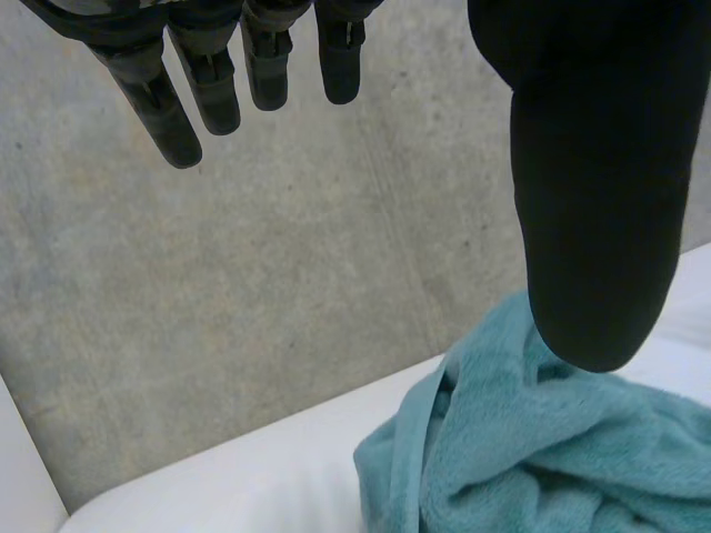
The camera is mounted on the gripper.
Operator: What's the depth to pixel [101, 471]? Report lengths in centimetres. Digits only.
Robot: 60.0
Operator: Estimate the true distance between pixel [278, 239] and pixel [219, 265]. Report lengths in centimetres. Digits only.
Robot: 9.0
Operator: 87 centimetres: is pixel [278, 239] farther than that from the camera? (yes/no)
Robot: No.
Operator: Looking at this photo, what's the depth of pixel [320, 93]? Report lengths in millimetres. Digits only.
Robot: 615
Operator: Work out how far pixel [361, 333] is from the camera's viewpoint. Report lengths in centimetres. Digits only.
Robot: 66.1
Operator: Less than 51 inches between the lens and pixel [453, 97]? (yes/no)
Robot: Yes.
